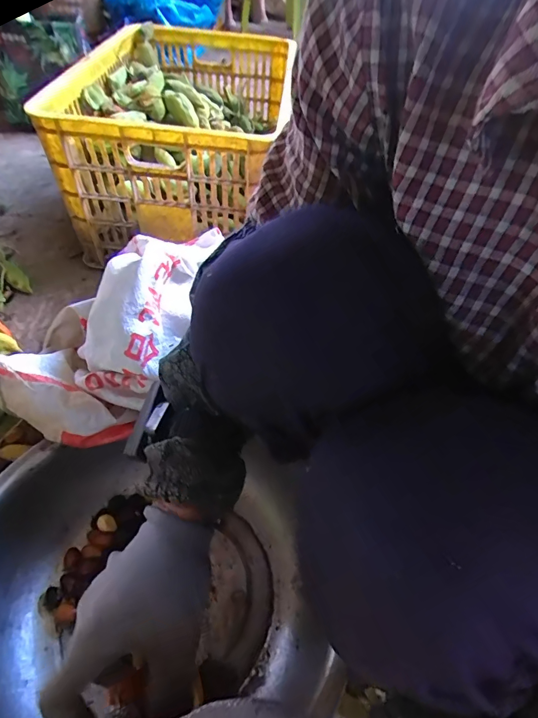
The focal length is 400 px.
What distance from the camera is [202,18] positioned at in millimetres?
1554

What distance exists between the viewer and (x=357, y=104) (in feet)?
0.626

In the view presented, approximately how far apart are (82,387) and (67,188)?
439 mm

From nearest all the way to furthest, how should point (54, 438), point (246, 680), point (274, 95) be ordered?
point (246, 680) < point (54, 438) < point (274, 95)

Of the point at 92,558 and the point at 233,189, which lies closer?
the point at 92,558

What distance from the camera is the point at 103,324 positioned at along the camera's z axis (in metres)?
0.399

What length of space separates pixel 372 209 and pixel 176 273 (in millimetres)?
248

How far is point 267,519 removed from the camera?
1.639ft

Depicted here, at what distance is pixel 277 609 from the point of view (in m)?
0.446

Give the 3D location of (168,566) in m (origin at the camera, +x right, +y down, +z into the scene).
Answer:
(-0.067, 0.137, 0.263)

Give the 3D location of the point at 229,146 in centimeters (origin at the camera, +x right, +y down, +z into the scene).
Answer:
(-6.4, -34.5, 64.5)

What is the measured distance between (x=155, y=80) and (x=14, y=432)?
0.755 meters

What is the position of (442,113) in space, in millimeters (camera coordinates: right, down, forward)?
(76, -108, 174)

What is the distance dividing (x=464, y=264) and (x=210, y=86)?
3.513 ft

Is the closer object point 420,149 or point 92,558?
point 420,149

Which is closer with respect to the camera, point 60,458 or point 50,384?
point 50,384

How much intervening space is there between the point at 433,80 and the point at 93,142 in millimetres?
679

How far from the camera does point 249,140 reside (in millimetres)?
630

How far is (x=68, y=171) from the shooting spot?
0.683 m

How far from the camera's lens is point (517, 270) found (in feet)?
0.612

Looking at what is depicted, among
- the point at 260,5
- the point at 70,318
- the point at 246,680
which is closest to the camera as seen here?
the point at 246,680

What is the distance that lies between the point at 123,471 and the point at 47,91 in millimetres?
677

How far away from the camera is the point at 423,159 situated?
18.2 cm
